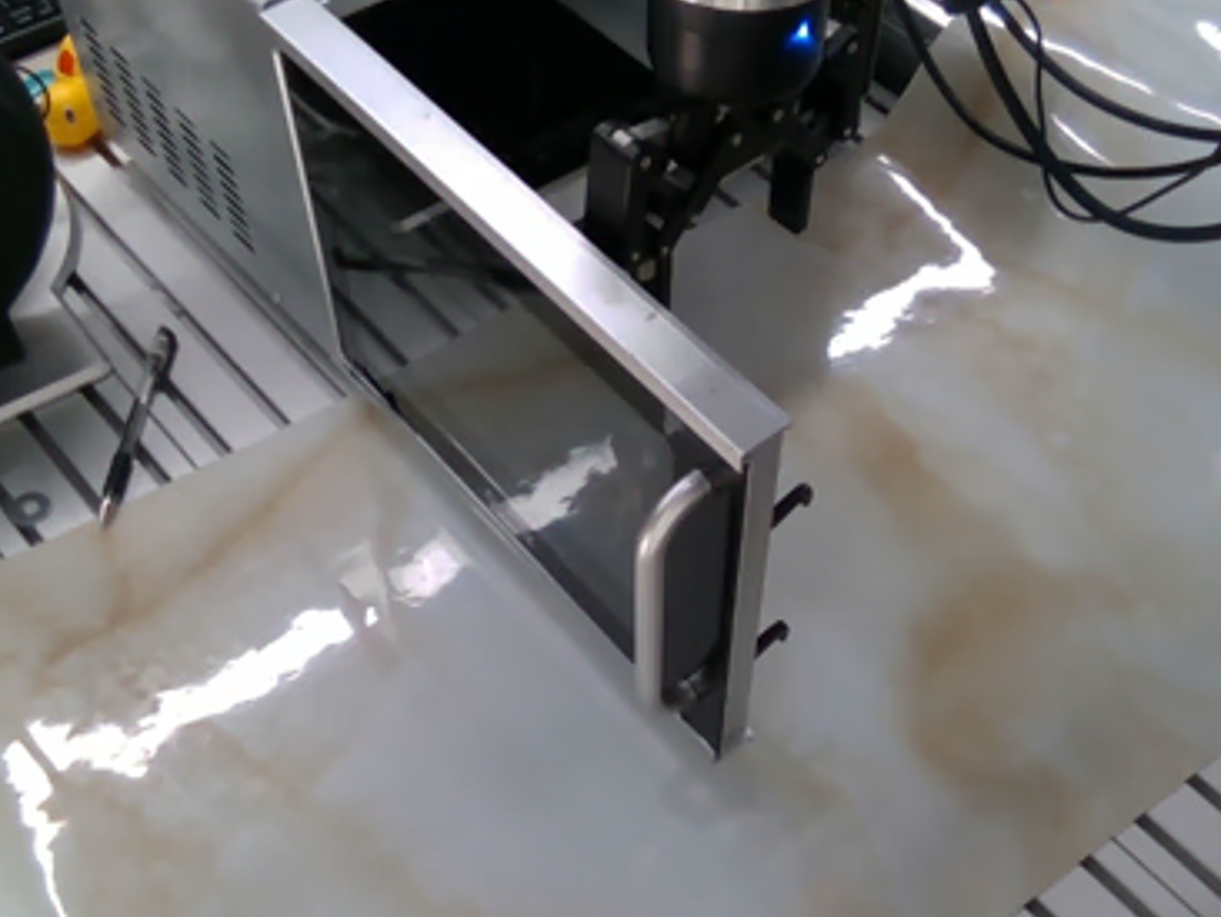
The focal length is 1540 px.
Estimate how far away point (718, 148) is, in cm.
66.0
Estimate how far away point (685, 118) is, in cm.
64.3
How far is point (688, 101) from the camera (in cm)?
63.9
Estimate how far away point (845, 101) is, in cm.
71.1
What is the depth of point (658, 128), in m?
0.644
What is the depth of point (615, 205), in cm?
65.5
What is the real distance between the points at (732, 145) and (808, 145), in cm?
5.8
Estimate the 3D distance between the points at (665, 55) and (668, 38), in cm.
0.9
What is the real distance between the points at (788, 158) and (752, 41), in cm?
12.8
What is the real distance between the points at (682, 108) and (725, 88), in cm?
2.4
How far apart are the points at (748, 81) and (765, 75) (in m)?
0.007
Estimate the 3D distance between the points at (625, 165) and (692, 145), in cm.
3.6
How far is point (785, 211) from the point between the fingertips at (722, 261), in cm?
4.3
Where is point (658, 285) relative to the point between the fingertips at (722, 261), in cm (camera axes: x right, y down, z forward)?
-3.0, 1.8, -3.7
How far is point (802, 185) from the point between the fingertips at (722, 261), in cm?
5.2
